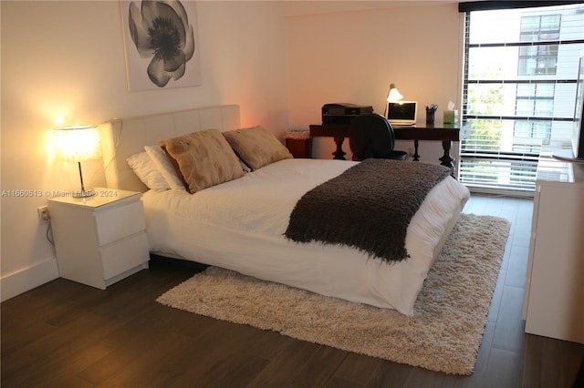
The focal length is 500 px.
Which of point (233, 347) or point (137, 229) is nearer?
point (233, 347)

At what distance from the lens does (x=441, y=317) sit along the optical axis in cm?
267

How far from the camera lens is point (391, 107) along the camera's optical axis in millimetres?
5141

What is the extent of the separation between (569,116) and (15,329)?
483 centimetres

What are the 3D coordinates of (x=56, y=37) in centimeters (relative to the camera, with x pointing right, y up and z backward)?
(-153, 101, -322)

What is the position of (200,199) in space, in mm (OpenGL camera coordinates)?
(-620, -34, -3365)

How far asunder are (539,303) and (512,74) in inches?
124

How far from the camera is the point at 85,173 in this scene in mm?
3477

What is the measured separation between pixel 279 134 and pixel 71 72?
9.48 feet

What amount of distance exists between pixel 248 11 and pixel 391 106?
177cm

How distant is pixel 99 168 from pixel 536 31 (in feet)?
13.5

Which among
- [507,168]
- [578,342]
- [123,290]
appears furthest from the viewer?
[507,168]

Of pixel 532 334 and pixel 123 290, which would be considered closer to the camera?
pixel 532 334

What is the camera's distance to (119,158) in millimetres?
3592

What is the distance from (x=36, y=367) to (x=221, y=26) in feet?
11.2

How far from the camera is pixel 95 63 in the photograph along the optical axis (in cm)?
351

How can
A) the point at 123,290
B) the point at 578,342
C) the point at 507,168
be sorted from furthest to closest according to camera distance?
the point at 507,168 > the point at 123,290 > the point at 578,342

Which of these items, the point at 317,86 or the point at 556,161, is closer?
the point at 556,161

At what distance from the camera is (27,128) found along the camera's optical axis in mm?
3107

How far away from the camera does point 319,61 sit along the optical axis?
18.8 feet

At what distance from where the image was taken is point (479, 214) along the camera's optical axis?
14.4ft

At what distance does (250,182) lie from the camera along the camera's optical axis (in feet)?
11.8

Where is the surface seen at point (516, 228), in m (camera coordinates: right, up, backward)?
(1.83, -0.28, -4.05)
